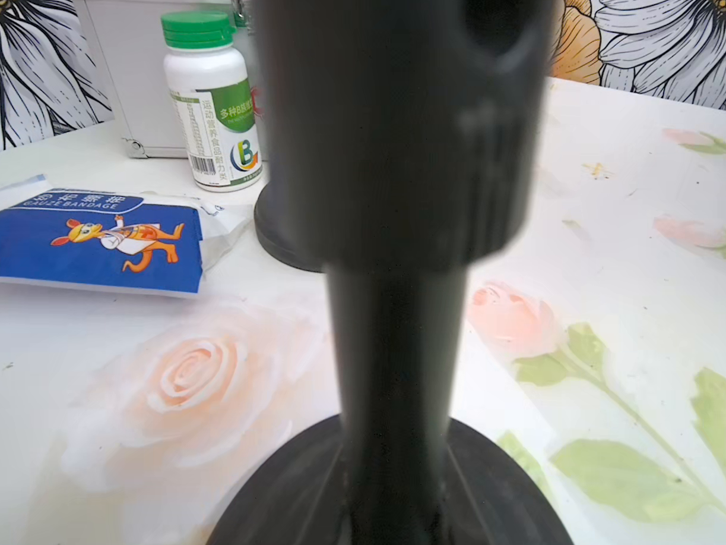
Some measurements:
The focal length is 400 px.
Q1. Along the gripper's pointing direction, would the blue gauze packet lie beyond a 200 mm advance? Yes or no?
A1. no

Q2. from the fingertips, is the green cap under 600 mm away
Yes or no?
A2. yes

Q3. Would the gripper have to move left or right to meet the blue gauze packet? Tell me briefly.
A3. Pretty sure it's left.

